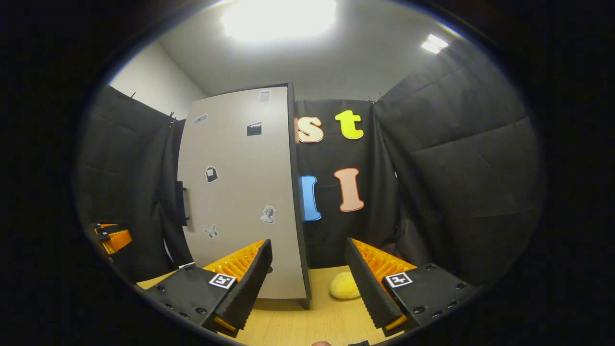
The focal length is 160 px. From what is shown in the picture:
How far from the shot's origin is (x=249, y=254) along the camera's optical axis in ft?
0.353

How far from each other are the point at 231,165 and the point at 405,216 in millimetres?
946

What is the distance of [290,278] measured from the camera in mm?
323

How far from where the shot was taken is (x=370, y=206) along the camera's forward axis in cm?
88.3

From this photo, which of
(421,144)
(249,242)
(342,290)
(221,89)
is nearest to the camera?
(249,242)

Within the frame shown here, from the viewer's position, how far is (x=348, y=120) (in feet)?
3.288

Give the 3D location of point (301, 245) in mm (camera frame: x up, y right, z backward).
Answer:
(-190, -19, -339)

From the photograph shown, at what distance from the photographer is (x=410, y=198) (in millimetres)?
725

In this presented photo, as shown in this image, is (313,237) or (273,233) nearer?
(273,233)

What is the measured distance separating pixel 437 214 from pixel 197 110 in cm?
109.7

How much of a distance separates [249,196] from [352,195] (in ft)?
2.234

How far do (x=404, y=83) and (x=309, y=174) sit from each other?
0.904 meters

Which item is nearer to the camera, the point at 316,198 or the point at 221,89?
the point at 316,198

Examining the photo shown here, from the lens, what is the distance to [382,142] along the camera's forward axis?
0.934 m

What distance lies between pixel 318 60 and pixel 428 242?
214.6 centimetres

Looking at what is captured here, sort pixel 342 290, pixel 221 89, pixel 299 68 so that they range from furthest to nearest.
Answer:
pixel 221 89, pixel 299 68, pixel 342 290

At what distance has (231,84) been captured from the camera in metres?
1.653

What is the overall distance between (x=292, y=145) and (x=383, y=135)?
0.816 m

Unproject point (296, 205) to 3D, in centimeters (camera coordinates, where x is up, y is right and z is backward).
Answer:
(-7.7, -2.9, -35.3)

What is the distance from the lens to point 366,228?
33.64 inches

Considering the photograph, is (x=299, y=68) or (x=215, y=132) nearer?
(x=215, y=132)

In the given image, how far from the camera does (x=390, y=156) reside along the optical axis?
87.9 cm

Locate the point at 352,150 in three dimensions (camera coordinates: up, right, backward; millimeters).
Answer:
(192, 282, -951)
